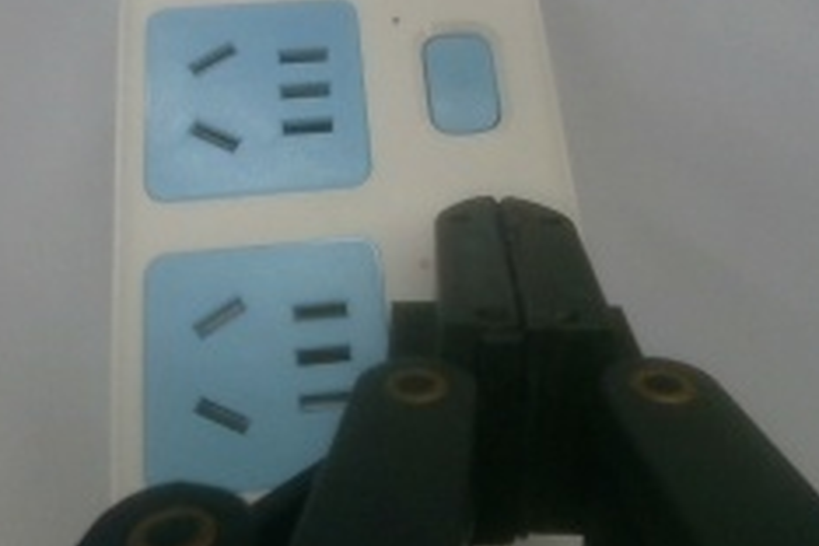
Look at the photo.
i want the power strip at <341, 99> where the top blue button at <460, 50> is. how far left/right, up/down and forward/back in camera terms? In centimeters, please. 1.9 to the right; 0.9 up; 0.5 forward
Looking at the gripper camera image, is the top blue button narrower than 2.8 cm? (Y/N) Y
